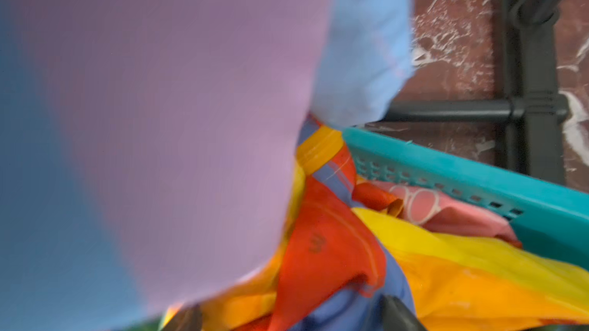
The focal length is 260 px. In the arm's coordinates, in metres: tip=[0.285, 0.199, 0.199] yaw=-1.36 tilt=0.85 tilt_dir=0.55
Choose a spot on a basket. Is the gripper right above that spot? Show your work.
Basket: at (569, 226)
Spot straight below the gripper: (292, 309)
Gap right in the image ≈ 0.126 m
Gap up in the image ≈ 0.033 m
Image right, in the arm's axes = (cos(yaw), sin(yaw)) = (cos(-1.36), sin(-1.36)) = (0.209, -0.978)
Image up, in the arm's axes = (-sin(yaw), cos(yaw)) = (0.978, 0.209)
Move = gap right × image right + gap up × image up = 0.126 × (0.209, -0.978) + 0.033 × (0.978, 0.209) = (0.059, -0.116) m
Goal = tip + move = (0.285, 0.199) + (0.059, -0.116) = (0.344, 0.083) m
Distance to move = √(0.059² + (-0.116)²) = 0.130 m
Lined up (within 0.02 m)? 0.130 ≥ 0.02, so no
